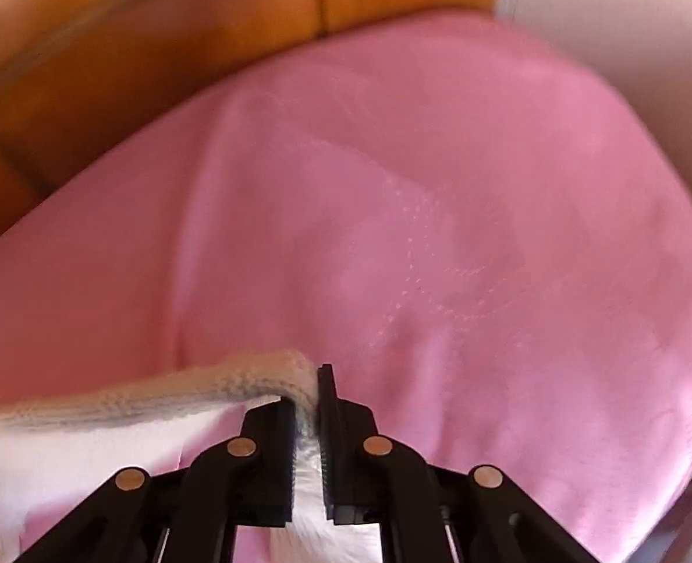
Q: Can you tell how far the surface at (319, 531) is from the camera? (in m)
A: About 0.144 m from the camera.
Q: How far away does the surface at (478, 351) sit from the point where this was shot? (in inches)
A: Estimated at 8.0 in.
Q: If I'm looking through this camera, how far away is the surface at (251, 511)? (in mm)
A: Close to 61 mm.
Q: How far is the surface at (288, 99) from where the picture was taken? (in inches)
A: Close to 10.9 in.
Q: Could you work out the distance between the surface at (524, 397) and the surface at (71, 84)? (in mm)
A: Around 438 mm, point to point.
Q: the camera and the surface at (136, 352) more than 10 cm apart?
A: yes
